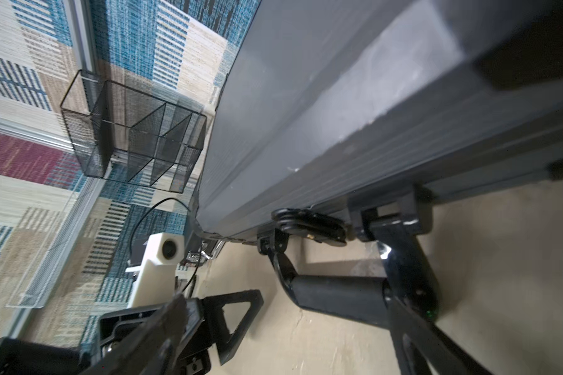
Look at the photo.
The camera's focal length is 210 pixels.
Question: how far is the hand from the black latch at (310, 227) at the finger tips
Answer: about 4.5 centimeters

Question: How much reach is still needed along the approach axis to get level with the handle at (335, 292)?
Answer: about 3.1 centimeters

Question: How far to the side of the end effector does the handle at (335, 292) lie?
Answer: right by 2.9 centimeters

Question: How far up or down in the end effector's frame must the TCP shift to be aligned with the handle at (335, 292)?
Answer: down by 3.0 centimeters

